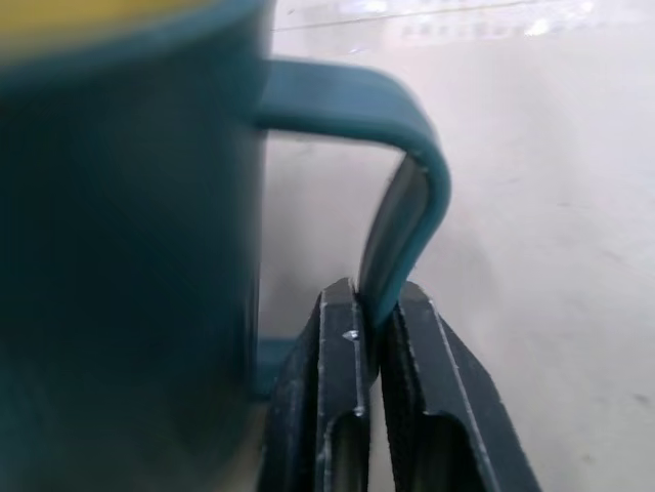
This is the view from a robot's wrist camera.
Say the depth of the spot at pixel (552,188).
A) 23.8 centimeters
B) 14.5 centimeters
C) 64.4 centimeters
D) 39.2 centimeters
B
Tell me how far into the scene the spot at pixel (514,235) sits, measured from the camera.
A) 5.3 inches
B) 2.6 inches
A
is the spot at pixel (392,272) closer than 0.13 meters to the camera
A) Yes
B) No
A
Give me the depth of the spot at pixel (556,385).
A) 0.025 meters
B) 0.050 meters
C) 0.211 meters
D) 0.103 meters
D
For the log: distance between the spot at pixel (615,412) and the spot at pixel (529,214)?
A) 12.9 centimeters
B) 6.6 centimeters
B
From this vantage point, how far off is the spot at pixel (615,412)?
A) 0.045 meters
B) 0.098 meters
B
